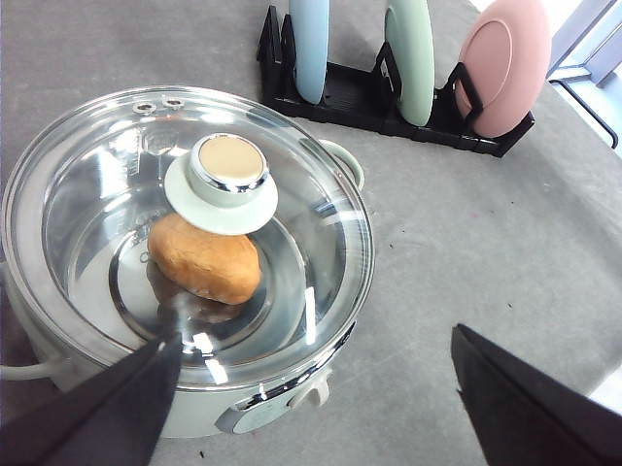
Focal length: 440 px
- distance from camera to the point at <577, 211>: 0.727 meters
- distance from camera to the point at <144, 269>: 0.374 meters
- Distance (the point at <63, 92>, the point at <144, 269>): 0.265 meters
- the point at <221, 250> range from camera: 0.337 meters
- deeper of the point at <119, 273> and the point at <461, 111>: The point at <461, 111>
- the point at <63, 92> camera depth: 0.498 meters
